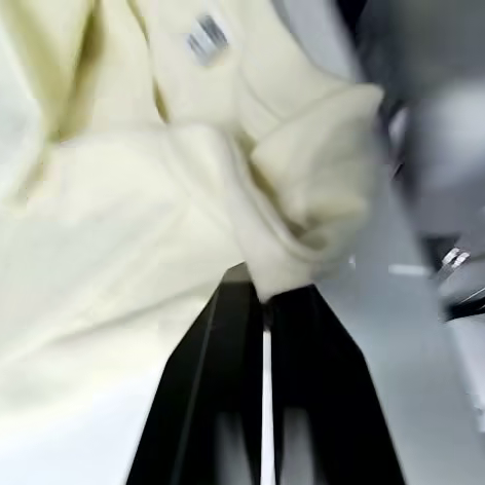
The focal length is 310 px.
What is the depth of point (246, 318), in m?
0.067
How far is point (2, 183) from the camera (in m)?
0.156
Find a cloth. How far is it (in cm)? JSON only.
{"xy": [87, 257], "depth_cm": 13.9}
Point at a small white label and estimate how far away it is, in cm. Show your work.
Pixel: (206, 40)
Edges: (192, 53), (218, 27)
Size in pixels = √((218 − 192)² + (53 − 27)²) = 37 px
Real size ≈ 1.5 cm
Distance from the camera = focal length × real size ÷ size in pixels = 310 × 1.5 ÷ 37 = 12.6 cm
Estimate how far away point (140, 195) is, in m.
0.132
